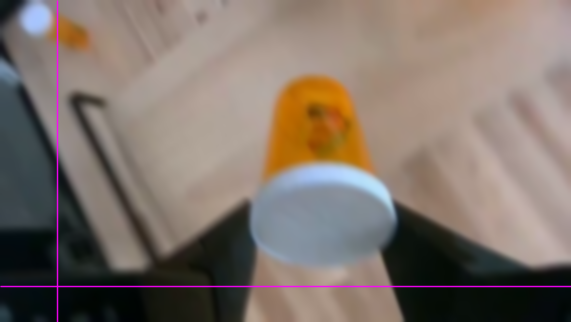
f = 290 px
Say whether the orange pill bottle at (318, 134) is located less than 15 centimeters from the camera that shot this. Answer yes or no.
yes

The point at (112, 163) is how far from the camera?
25.1 centimeters

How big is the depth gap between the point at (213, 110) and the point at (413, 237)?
17.5 centimeters

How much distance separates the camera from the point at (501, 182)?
23.9 centimeters

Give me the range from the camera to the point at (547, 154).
23.2 centimeters

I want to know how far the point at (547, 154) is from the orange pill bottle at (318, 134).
24.0 centimeters

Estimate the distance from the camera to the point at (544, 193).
23.2 centimeters

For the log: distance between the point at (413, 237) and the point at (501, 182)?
21.6 centimeters

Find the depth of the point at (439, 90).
21.2 centimeters

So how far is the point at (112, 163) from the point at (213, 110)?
10.0 centimeters

